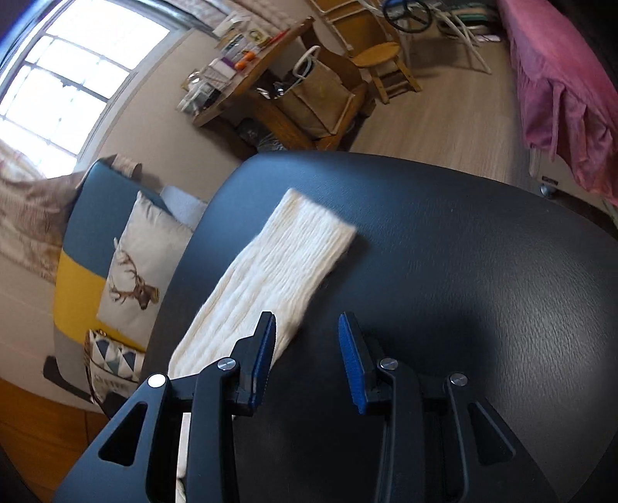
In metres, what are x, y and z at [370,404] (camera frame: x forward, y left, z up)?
(0.060, -0.020, -0.043)

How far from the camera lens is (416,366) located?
0.090 meters

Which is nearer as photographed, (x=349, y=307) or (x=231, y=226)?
(x=349, y=307)

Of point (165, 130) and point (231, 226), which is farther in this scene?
point (165, 130)

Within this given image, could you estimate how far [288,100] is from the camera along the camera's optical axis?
26.40 inches

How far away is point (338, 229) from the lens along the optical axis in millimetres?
145

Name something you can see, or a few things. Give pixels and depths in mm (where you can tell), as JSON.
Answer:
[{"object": "table", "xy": [444, 271], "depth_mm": 96}, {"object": "pink cloth", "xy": [560, 89]}]

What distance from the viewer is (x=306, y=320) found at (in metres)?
0.141

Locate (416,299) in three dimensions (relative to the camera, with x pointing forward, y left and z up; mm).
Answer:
(102, -52, -19)

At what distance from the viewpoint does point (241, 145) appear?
104.2 cm

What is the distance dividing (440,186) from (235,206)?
0.210 metres

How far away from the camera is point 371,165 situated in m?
0.147

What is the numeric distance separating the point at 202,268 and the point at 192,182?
0.942 m

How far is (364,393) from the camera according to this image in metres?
0.064

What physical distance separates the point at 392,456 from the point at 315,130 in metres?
0.886

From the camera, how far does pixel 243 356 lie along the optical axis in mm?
85

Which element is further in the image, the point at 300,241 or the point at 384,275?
the point at 300,241

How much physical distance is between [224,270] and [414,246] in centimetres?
17.5
